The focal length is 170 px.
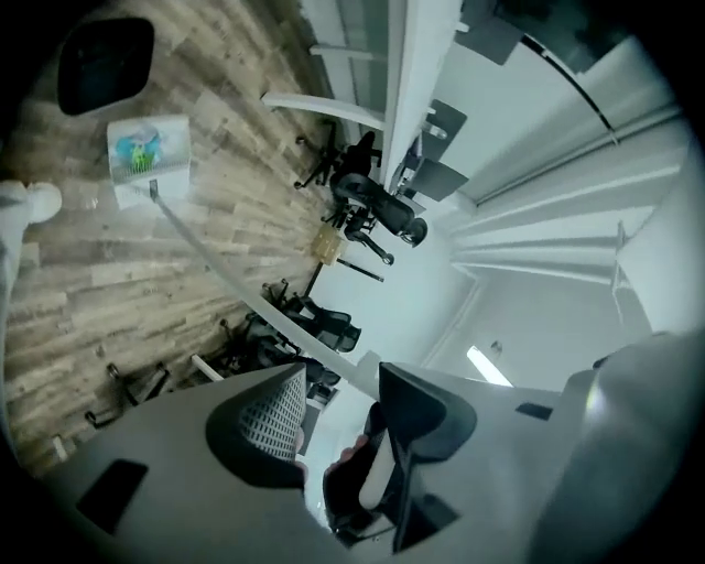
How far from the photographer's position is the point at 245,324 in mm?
1603

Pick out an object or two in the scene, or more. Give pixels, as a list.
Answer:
- dustpan (149, 155)
- handle (219, 274)

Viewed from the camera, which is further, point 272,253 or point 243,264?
point 272,253

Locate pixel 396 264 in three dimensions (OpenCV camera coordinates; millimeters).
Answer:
(831, -310, 2941)

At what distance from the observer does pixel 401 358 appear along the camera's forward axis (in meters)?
3.18

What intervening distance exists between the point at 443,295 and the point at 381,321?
1.28m

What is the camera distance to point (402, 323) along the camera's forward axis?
307.4cm

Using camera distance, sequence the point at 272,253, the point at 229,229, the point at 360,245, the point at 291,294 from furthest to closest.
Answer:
the point at 360,245 → the point at 291,294 → the point at 272,253 → the point at 229,229

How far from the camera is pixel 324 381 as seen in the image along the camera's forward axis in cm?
123.2

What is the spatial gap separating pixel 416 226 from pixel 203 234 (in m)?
1.39

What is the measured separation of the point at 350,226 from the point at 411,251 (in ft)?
4.18

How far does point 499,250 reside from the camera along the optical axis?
1.37m

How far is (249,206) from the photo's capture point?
37.72 inches

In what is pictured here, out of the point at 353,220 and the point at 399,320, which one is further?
the point at 399,320

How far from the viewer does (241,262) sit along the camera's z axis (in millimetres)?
1166

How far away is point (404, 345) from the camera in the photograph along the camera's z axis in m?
3.13

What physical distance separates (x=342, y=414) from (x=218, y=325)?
4093 millimetres

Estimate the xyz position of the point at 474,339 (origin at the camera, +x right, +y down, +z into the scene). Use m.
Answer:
(2.261, 1.059, 2.523)
